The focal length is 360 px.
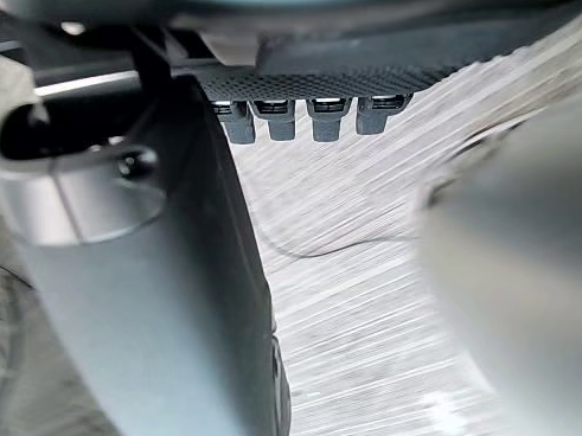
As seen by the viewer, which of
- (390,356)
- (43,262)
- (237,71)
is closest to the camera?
(43,262)

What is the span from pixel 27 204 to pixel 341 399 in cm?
87.4

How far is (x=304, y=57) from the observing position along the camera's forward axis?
2.52 inches

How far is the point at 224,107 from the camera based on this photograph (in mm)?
113

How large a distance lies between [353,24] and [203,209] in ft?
0.124

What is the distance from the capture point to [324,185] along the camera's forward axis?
710 millimetres

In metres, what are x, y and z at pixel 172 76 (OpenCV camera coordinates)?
(-0.021, -0.025, 0.064)

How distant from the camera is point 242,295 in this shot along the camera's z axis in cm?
7.5

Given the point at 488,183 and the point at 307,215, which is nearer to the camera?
the point at 488,183

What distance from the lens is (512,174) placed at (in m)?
0.170

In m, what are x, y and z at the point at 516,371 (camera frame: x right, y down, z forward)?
(0.089, 0.060, 0.143)

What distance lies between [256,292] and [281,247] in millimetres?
699

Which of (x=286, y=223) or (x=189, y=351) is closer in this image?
(x=189, y=351)

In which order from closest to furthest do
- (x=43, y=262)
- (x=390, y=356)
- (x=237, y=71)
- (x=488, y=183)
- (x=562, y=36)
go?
(x=43, y=262)
(x=237, y=71)
(x=488, y=183)
(x=562, y=36)
(x=390, y=356)

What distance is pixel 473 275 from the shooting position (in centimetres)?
16.4

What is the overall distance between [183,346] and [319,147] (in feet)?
2.151

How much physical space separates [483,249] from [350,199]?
0.537 meters

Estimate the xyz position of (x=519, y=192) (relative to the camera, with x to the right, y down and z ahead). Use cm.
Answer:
(10.4, -1.2, 16.2)

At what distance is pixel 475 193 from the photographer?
0.181 metres

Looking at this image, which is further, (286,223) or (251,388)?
(286,223)

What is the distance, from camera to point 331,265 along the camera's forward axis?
29.33 inches

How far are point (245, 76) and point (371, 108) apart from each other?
0.049 meters

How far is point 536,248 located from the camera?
5.65 inches
